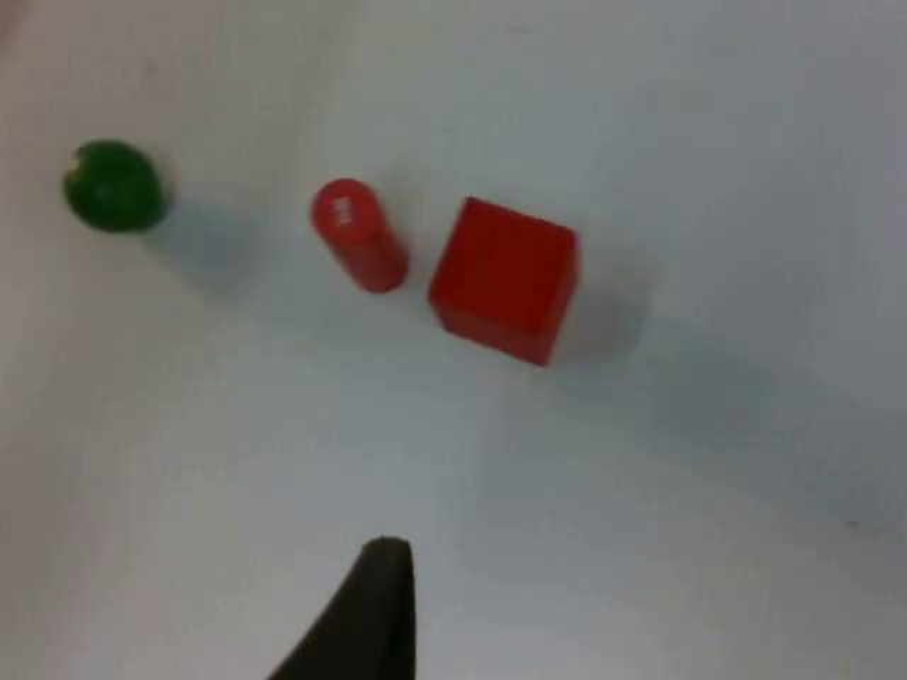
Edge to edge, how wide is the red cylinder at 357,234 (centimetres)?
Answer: The red cylinder at 357,234: about 2.6 centimetres.
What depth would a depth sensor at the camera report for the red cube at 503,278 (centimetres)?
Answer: It's 33.7 centimetres away.
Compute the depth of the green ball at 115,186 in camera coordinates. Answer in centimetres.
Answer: I'd estimate 37.8 centimetres.
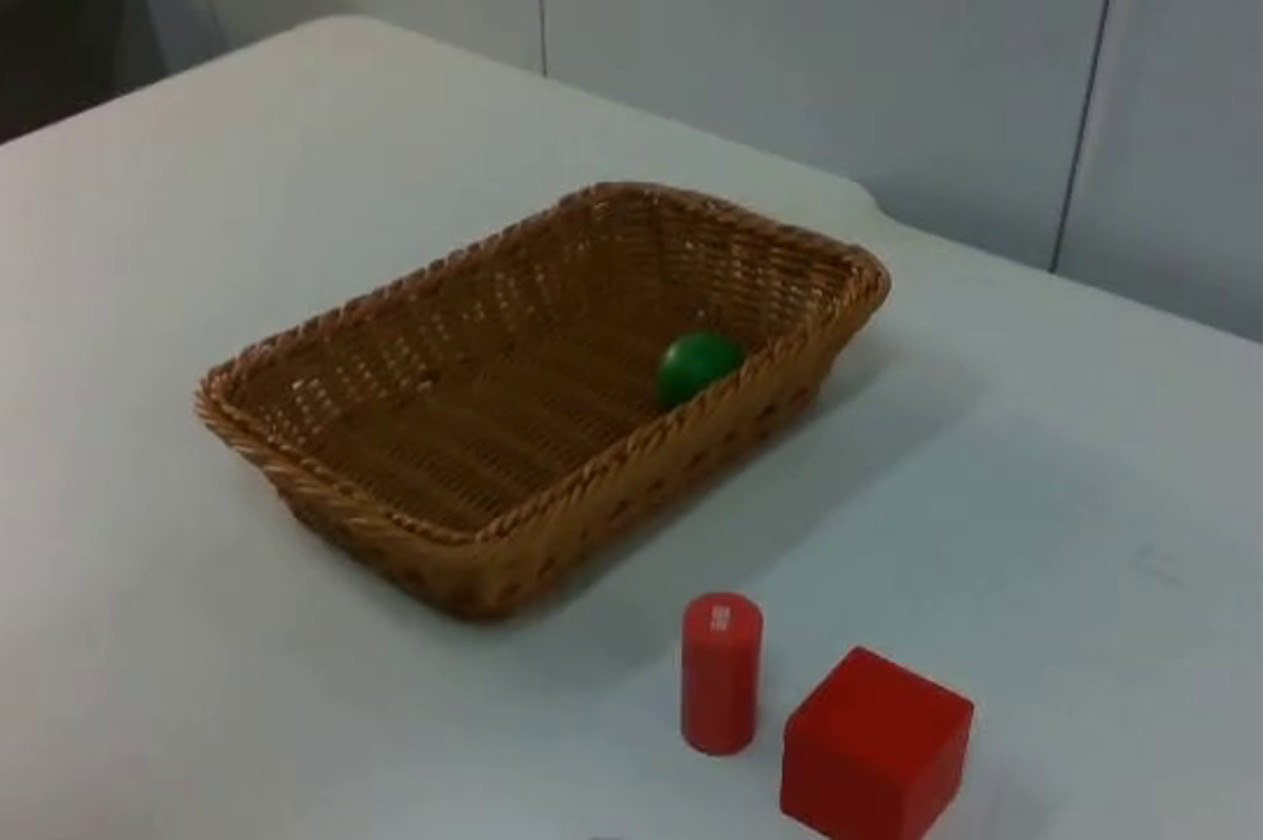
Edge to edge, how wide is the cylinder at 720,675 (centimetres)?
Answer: The cylinder at 720,675: about 2.8 centimetres.
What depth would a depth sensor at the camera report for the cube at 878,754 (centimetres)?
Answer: It's 47.4 centimetres away.
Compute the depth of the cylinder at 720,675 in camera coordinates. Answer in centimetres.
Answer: I'd estimate 51.0 centimetres.
